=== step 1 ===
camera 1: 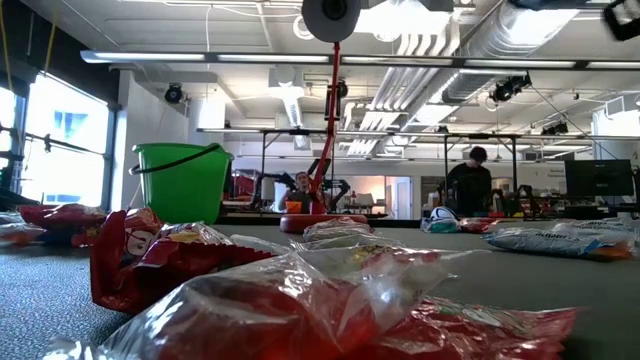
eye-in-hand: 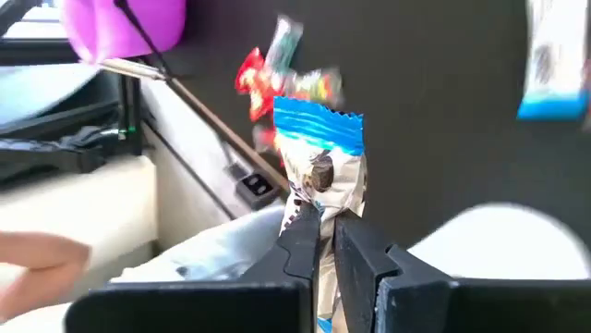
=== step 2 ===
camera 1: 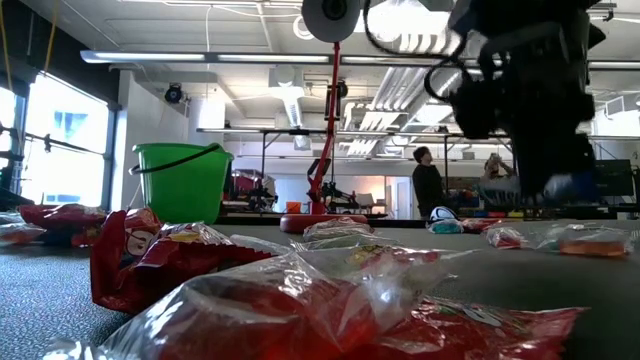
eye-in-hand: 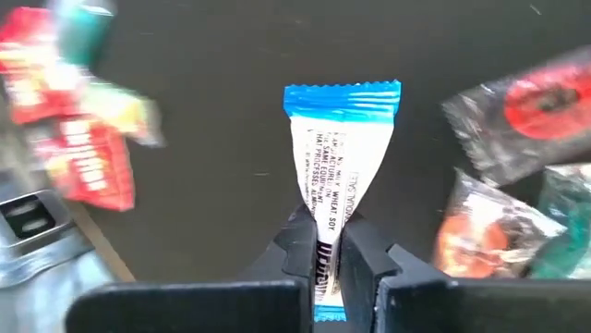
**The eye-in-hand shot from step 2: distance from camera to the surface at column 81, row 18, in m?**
0.196

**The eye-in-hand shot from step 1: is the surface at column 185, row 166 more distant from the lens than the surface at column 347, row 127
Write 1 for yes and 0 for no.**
1

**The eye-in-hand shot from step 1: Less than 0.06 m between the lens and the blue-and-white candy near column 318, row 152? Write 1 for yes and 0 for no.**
0

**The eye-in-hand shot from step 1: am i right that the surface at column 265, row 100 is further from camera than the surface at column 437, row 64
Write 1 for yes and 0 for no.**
1

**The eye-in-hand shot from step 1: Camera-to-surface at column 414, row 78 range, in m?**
0.265

